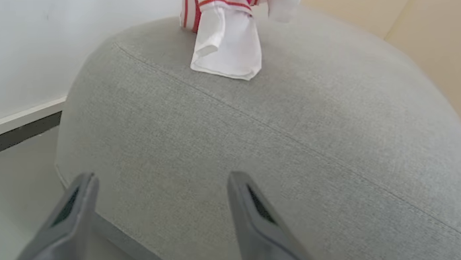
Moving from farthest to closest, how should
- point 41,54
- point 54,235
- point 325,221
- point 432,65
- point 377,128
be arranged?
1. point 432,65
2. point 41,54
3. point 377,128
4. point 325,221
5. point 54,235

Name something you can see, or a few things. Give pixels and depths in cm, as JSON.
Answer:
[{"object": "seat", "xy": [325, 168], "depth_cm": 33.4}]

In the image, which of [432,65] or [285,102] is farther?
[432,65]

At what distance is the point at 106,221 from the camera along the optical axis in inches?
16.28

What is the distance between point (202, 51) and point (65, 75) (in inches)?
16.84

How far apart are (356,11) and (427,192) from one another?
4.423ft

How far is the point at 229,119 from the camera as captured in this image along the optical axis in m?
0.343

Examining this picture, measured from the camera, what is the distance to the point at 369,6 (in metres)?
1.502

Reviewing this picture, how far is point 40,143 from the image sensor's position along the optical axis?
616 millimetres

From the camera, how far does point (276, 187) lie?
332 mm

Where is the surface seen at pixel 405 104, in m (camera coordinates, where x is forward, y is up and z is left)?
(0.461, 0.030, -0.215)

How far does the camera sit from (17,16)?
18.38 inches

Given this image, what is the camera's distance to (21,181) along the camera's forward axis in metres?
0.516

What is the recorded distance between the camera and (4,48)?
1.534ft

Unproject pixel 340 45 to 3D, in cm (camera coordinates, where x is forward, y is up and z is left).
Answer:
(59.9, 13.9, -17.9)

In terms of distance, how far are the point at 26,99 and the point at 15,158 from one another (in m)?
0.120

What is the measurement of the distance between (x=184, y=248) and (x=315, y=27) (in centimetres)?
47.5

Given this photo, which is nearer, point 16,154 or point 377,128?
point 377,128
